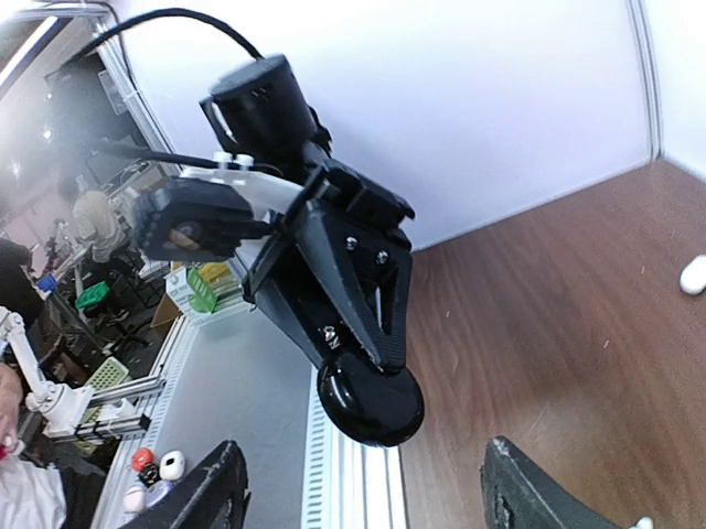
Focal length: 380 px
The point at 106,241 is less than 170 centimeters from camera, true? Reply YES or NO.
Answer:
NO
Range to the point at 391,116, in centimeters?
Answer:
64.8 centimeters
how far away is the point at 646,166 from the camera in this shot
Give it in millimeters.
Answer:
627 millimeters
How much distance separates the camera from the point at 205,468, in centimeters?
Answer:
7.3 centimeters
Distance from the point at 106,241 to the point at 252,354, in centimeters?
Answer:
323.1 centimeters
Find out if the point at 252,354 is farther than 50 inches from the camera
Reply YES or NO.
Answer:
NO
